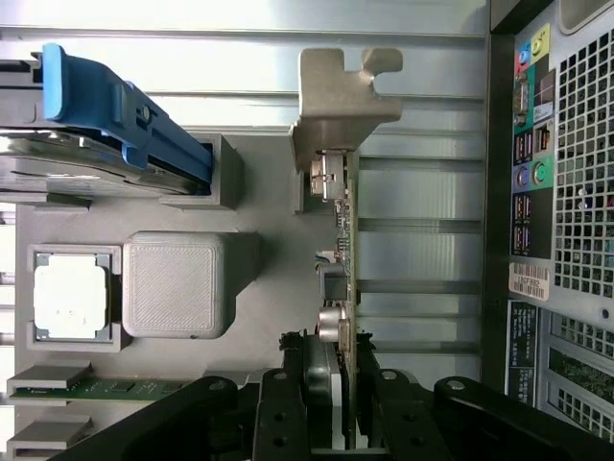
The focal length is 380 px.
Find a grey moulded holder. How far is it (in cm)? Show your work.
Position in the image: (177, 282)
Edge pixels: (191, 231), (191, 338)
Size in pixels = 338 - 231 = 107 px
Actual size ≈ 2.8 cm
Depth = focal length · actual size / size in pixels = 380 · 2.8 / 107 = 9.9 cm
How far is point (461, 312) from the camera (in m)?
0.24
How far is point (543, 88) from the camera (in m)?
0.20
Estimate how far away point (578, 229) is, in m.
0.17
